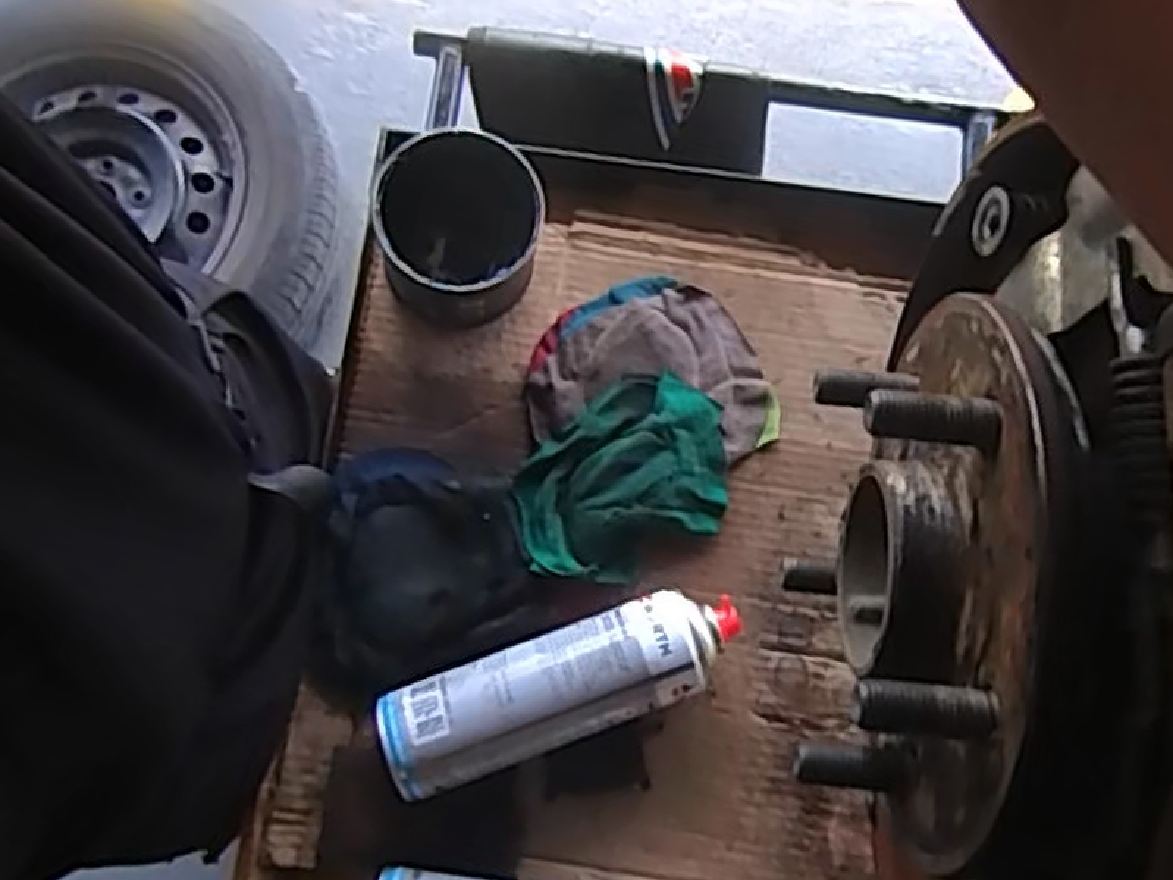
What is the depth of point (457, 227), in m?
0.630
